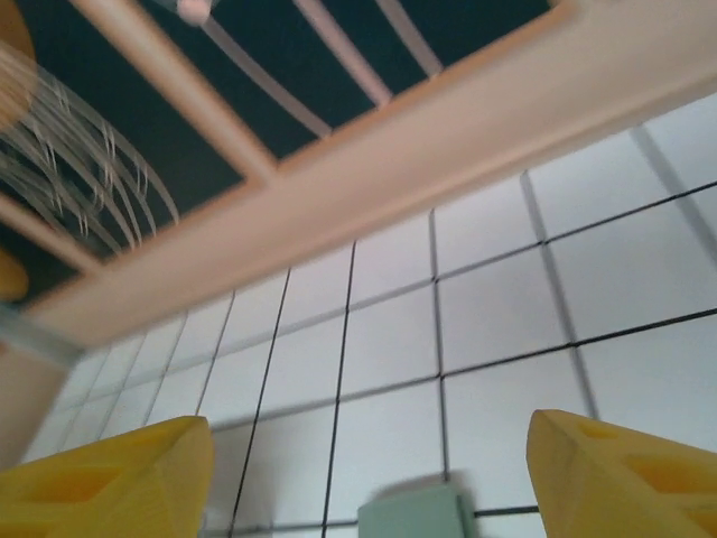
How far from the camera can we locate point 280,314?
0.52 metres

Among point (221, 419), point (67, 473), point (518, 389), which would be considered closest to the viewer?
point (67, 473)

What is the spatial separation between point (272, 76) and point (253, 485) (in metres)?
0.38

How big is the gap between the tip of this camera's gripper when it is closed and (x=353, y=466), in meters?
0.28

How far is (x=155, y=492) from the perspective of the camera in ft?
0.23

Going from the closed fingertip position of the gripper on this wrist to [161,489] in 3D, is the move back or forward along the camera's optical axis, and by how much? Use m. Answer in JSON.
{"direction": "back", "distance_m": 0.021}

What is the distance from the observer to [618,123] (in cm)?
40.2

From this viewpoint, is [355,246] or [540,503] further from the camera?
[355,246]

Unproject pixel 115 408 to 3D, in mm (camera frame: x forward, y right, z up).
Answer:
(610, -337, -187)

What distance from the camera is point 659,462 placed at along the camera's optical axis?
0.228 ft

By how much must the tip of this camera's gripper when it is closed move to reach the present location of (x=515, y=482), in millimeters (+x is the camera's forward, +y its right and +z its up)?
(180, 96, -95)

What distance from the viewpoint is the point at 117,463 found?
70mm

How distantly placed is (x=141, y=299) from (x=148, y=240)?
0.476ft

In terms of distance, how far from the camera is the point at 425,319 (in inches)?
15.50

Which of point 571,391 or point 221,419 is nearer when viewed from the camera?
point 571,391

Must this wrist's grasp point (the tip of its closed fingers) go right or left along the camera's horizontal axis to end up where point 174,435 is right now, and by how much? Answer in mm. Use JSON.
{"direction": "left", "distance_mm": 35}

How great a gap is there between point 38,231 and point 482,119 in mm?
611

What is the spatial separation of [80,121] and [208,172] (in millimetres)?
145

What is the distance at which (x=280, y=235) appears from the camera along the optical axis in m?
0.58

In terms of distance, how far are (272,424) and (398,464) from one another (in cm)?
14.8

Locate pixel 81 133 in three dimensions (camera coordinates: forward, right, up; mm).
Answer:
(496, -313, 158)

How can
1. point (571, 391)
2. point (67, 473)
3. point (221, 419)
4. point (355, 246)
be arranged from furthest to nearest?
point (355, 246) → point (221, 419) → point (571, 391) → point (67, 473)

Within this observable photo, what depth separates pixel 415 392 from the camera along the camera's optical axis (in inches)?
13.89

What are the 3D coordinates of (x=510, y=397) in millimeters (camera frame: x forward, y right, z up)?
(307, 106, -86)

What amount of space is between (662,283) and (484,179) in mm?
209

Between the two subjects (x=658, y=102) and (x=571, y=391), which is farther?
(x=658, y=102)

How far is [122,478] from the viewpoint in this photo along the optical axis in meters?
0.07
